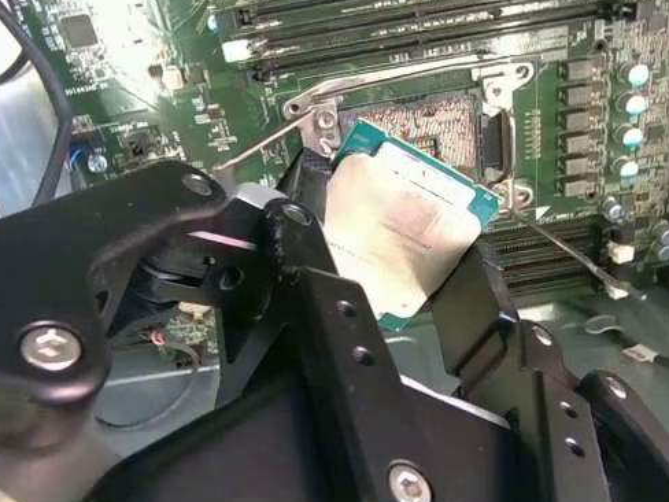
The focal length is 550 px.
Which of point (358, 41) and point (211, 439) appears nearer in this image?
point (211, 439)

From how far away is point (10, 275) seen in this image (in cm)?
7.0

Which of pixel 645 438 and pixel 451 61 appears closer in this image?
pixel 645 438

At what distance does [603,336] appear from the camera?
25.5 centimetres

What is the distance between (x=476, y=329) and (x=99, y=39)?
0.592 ft

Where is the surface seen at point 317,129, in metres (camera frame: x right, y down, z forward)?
(-0.007, -0.050, 0.225)

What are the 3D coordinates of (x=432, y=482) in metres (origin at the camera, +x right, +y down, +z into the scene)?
(0.012, 0.028, 0.066)

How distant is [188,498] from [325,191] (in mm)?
91

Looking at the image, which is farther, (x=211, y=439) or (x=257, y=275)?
(x=257, y=275)

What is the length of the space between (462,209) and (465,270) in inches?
0.68

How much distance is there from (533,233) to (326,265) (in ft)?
0.590

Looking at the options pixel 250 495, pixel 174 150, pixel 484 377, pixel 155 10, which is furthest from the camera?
pixel 174 150

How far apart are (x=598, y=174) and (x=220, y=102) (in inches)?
6.69

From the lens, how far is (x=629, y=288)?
0.250 meters

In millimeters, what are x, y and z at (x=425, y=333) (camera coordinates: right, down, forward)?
(46, 42, 275)

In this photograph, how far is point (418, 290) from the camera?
0.156 metres

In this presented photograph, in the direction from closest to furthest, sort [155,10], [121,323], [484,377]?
[121,323]
[484,377]
[155,10]

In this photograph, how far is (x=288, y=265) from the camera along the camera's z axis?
9.8 centimetres

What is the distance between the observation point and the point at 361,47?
212 mm

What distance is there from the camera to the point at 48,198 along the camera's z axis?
19.9 centimetres

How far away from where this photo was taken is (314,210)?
0.135 meters

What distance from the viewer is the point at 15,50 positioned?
0.224m

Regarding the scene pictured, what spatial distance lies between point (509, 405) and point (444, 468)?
0.030m
